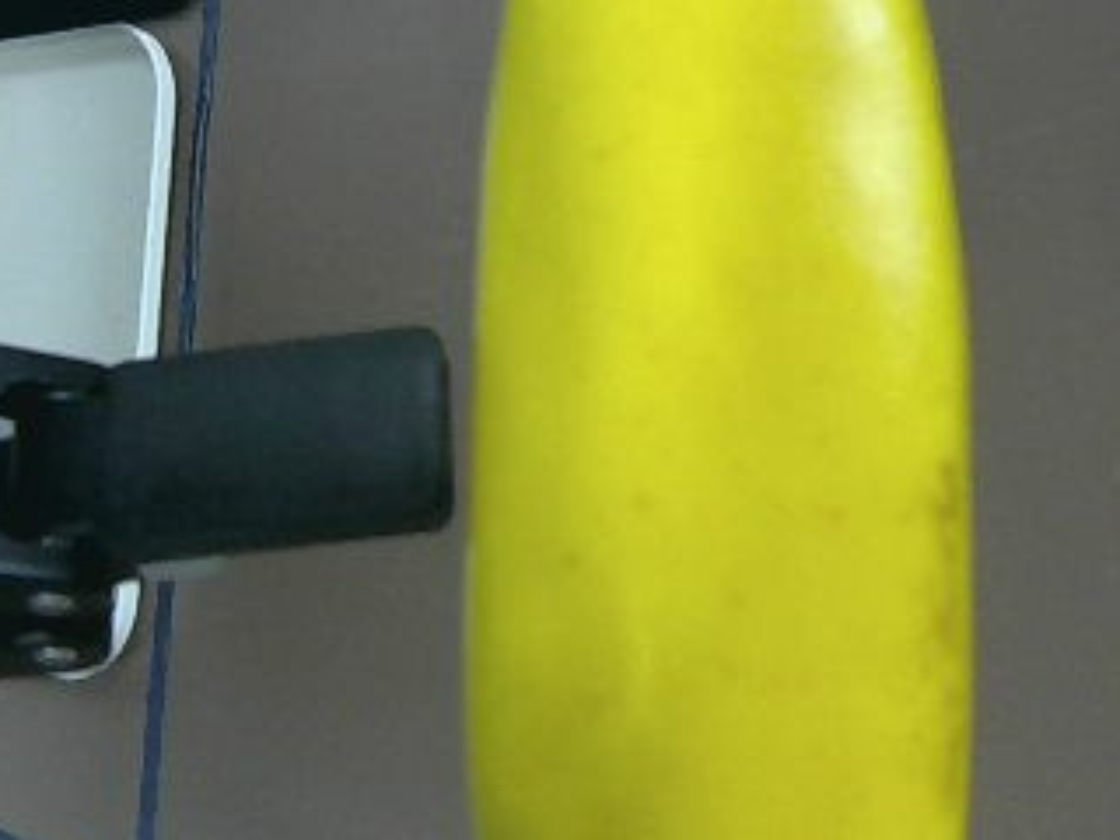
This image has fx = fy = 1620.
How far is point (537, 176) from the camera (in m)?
0.13
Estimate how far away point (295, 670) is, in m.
0.59
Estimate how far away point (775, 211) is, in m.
0.12
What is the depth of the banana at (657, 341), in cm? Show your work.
Actual size ≈ 4.0 cm
Edges: (477, 341), (967, 341)
Apparent size = 967 - 477 = 490 px
Distance = focal length · actual size / apparent size = 1620 · 4.0 / 490 = 13.2 cm
